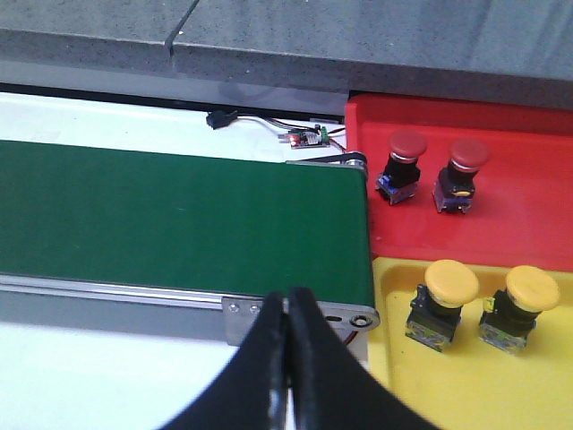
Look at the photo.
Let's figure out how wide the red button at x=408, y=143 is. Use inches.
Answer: Looks like 1.4 inches.
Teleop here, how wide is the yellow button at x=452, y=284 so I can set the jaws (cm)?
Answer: roughly 3.6 centimetres
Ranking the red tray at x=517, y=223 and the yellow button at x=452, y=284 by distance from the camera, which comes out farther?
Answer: The red tray, by depth.
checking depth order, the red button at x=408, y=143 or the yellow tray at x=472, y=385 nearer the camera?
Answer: The yellow tray.
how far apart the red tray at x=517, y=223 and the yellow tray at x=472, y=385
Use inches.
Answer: Roughly 7.5 inches.
